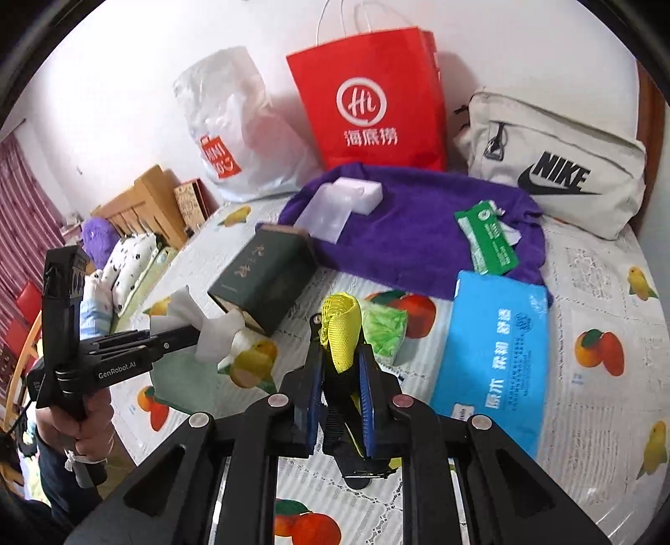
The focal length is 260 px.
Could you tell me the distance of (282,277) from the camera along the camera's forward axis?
0.28 meters

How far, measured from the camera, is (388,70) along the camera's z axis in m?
0.27

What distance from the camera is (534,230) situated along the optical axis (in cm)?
24.4

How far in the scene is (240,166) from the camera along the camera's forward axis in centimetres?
42.3

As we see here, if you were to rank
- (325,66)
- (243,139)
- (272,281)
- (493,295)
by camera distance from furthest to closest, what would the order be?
1. (243,139)
2. (325,66)
3. (272,281)
4. (493,295)

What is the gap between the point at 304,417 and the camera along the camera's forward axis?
0.07 metres

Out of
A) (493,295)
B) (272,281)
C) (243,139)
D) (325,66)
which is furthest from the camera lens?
(243,139)

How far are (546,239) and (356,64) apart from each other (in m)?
0.38

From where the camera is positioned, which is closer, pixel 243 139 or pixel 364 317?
pixel 364 317

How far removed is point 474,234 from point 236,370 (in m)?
0.34

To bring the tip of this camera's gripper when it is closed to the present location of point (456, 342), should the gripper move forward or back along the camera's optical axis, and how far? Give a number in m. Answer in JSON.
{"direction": "forward", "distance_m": 0.044}

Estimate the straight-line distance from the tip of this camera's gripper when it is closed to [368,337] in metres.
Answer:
0.10

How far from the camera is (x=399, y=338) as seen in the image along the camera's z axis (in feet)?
0.75

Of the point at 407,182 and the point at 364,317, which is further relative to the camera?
the point at 407,182

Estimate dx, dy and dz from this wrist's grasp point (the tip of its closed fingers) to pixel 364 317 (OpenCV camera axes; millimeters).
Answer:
(21, -6, 109)

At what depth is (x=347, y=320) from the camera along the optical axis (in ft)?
0.36

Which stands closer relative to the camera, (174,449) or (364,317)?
(174,449)

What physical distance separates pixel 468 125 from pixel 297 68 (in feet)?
1.02

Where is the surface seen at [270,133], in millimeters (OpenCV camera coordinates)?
(-128, -279, 402)

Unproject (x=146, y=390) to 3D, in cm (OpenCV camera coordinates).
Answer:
(-28.1, 15.2, 27.2)

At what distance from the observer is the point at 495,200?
0.32m

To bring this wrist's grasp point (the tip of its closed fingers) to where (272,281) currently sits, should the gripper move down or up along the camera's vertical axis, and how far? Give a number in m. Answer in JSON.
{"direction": "up", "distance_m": 0.040}

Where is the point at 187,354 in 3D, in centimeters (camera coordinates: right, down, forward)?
(-14.5, 6.6, 20.7)

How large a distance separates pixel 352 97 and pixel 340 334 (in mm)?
392

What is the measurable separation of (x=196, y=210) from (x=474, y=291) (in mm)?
937

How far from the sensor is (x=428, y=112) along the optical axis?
30.6cm

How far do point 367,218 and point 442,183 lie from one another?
137 millimetres
